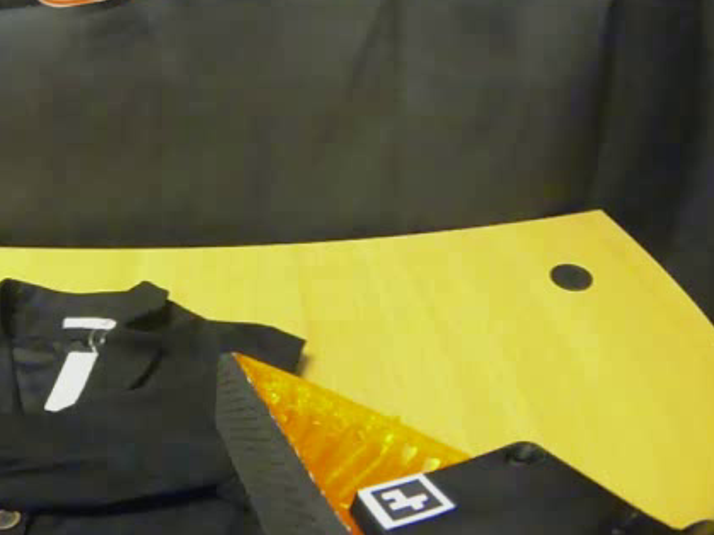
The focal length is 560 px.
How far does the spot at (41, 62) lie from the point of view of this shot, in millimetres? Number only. 556
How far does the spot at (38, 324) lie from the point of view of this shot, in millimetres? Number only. 492
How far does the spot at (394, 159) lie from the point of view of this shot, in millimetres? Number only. 706
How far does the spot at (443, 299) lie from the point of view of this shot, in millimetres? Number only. 578
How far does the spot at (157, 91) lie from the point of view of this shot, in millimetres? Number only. 607
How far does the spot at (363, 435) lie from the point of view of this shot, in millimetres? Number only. 122
